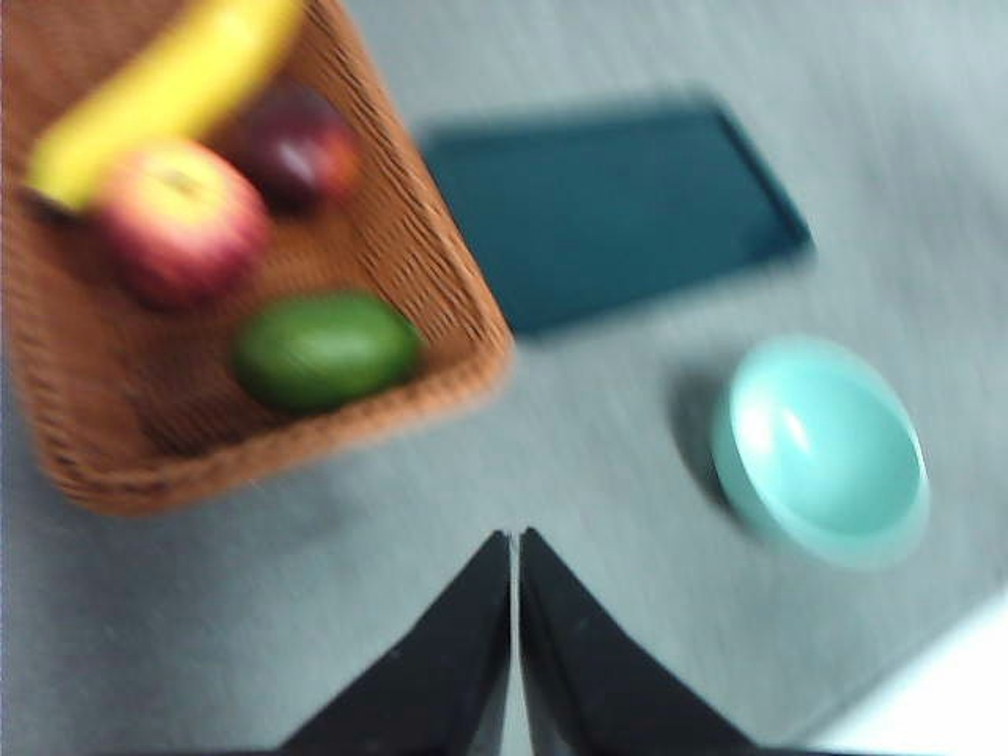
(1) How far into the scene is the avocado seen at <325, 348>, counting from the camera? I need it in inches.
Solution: I'd say 12.5 inches.
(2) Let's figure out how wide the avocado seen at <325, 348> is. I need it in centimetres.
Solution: It's about 5.4 centimetres across.
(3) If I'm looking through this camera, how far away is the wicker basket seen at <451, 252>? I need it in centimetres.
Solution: The camera is 36.1 centimetres from the wicker basket seen at <451, 252>.
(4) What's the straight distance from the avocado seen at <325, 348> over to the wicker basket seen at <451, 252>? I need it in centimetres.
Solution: roughly 8.4 centimetres
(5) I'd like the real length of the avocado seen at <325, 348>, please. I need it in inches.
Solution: Somewhere around 3.2 inches.
